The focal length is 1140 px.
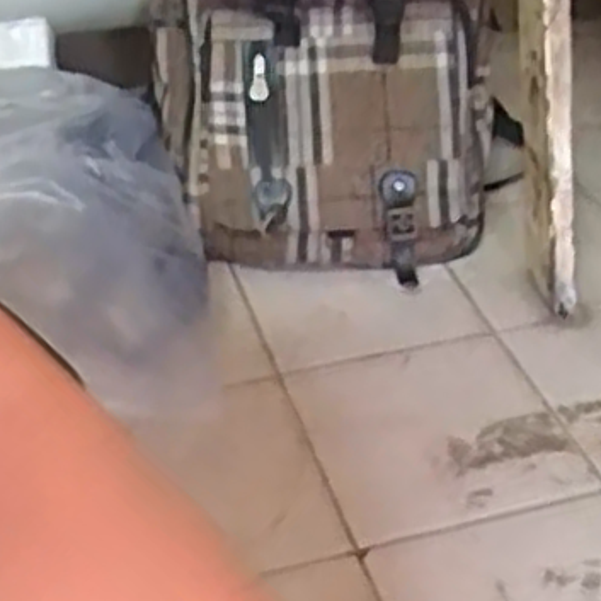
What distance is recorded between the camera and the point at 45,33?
1107 millimetres

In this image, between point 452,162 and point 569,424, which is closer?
point 569,424

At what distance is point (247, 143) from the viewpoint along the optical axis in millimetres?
1035

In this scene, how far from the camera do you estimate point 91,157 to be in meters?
0.972

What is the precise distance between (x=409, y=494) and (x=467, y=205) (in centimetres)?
30.7

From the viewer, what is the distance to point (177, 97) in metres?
1.062

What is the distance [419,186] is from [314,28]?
0.175 m

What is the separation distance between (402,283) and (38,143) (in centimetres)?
34.9

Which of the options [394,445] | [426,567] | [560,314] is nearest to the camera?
[426,567]

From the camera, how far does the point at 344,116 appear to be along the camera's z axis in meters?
1.033

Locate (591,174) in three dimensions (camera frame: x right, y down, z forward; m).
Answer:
(0.323, -0.140, 1.266)

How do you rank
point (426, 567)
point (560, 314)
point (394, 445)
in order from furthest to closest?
point (560, 314) → point (394, 445) → point (426, 567)

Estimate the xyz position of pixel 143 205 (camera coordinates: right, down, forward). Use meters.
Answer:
(-0.132, -0.080, 0.957)

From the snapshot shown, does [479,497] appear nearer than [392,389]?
Yes

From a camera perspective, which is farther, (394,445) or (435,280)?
(435,280)

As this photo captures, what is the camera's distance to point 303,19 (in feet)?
3.412

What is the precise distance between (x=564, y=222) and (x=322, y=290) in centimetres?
22.7

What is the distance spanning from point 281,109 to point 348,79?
0.220ft

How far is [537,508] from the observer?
852 mm

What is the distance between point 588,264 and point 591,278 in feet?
0.075

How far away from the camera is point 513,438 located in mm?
908

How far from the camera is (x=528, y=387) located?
3.146ft

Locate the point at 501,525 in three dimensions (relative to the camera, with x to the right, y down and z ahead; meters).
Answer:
(0.144, 0.160, 0.841)
